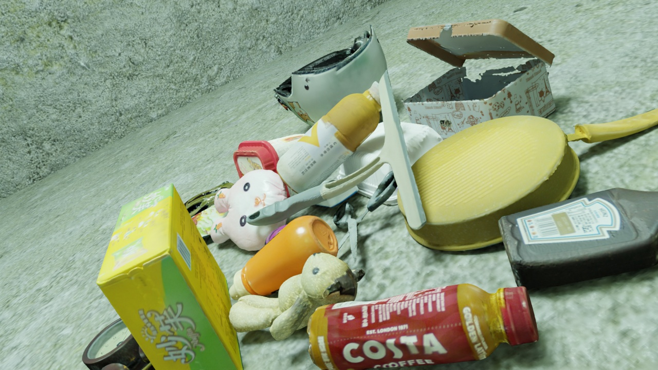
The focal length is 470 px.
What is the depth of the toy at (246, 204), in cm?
70.2
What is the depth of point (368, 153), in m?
0.666
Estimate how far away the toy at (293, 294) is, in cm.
48.1
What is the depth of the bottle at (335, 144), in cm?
66.9
